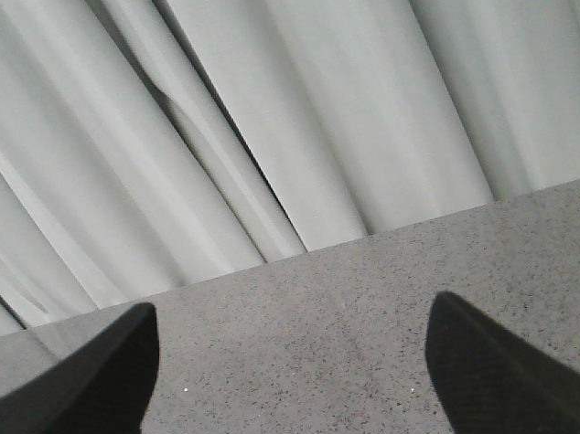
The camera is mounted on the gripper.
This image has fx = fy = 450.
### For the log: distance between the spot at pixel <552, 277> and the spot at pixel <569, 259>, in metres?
0.026 m

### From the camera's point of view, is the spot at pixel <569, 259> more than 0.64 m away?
No

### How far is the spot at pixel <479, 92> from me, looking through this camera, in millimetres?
512 mm

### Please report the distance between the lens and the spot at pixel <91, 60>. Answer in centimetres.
59.1 cm

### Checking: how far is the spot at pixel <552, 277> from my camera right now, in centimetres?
41.0 cm

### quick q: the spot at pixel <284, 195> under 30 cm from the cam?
No

